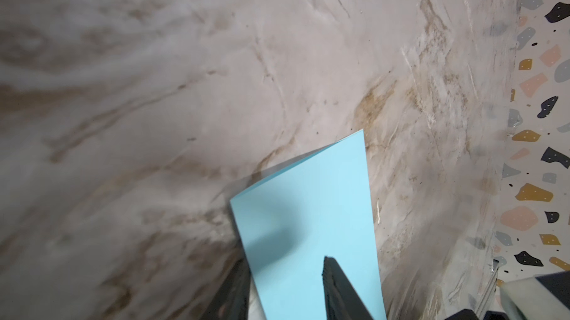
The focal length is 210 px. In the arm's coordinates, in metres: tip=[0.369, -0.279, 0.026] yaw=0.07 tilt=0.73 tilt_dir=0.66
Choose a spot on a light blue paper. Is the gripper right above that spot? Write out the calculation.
Light blue paper: pixel (302, 214)
Spot straight below the gripper: (268, 260)
Gap right in the picture ≈ 0.021 m
Gap up in the picture ≈ 0.018 m
Picture right, in the arm's axes = (cos(yaw), sin(yaw)) = (cos(0.07), sin(0.07)) = (0.998, 0.070)
Picture up, in the arm's axes = (-sin(yaw), cos(yaw)) = (-0.070, 0.998)
Move = gap right × picture right + gap up × picture up = 0.021 × (0.998, 0.070) + 0.018 × (-0.070, 0.998) = (0.020, 0.019) m
Goal = tip + move = (0.369, -0.279) + (0.020, 0.019) = (0.389, -0.260) m
Distance to move = √(0.020² + 0.019²) = 0.028 m
Lined up (within 0.02 m)? 0.028 ≥ 0.02, so no
